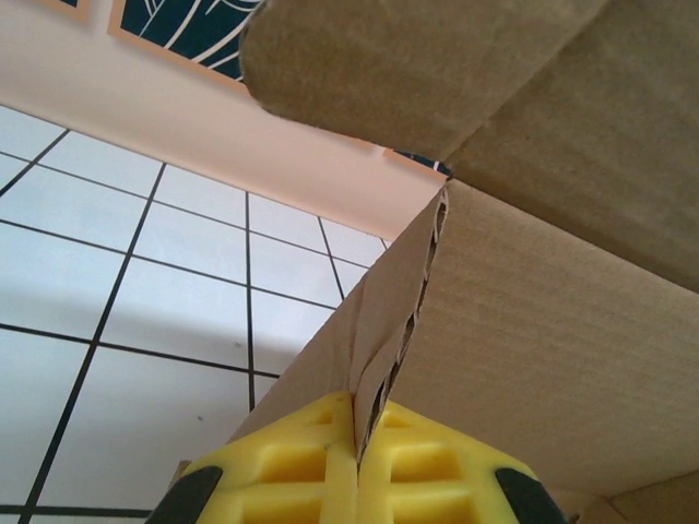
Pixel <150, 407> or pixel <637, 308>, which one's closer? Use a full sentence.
Between pixel <637, 308> and pixel <150, 407>, the one that comes first in depth is pixel <637, 308>.
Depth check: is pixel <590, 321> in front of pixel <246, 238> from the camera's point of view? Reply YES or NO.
YES
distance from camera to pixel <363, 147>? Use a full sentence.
Pixel <363, 147> lies at roughly 58.5cm from the camera.
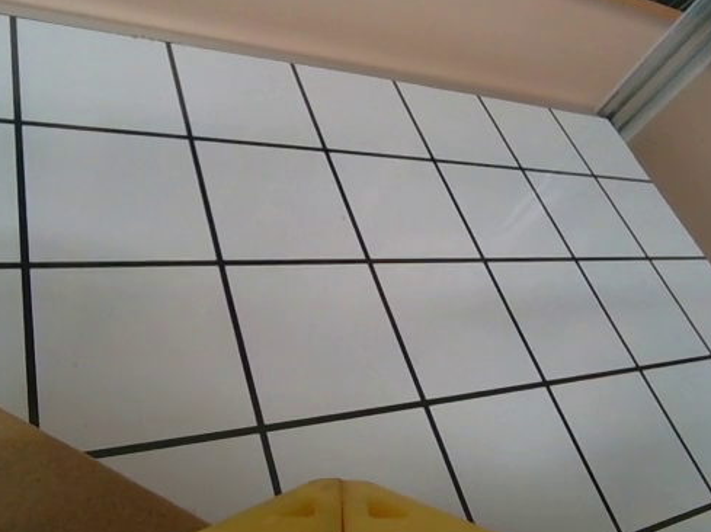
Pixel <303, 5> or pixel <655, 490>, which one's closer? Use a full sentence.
Between pixel <655, 490> and pixel <303, 5>, the one that comes first in depth is pixel <655, 490>.
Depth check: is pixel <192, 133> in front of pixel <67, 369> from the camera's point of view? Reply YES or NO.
NO
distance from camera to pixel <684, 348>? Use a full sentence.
Pixel <684, 348> lies at roughly 47.1cm from the camera.
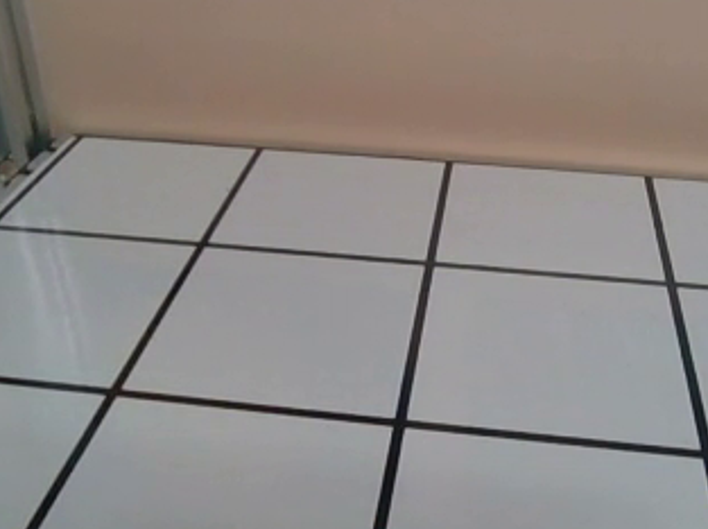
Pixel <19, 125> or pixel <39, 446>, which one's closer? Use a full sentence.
Between pixel <39, 446> and pixel <19, 125>, the one that comes first in depth is pixel <39, 446>.
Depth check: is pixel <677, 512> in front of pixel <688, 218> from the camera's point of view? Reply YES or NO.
YES
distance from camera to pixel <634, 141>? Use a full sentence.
Pixel <634, 141> lies at roughly 47.9cm from the camera.
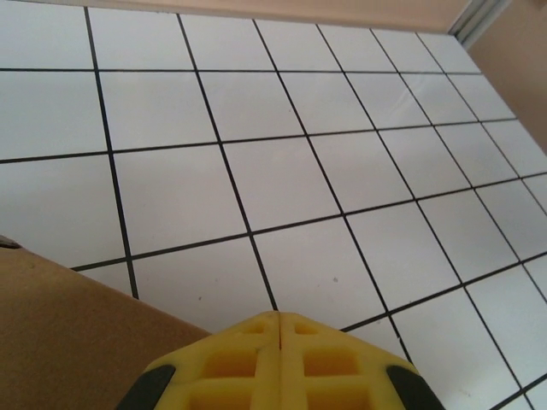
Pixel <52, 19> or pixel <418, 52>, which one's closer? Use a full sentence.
Between pixel <418, 52> and pixel <52, 19>, the one that comes first in depth is pixel <52, 19>.
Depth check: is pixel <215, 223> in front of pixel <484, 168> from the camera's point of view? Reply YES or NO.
YES
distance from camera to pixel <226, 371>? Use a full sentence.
Pixel <226, 371> lies at roughly 7.3cm from the camera.
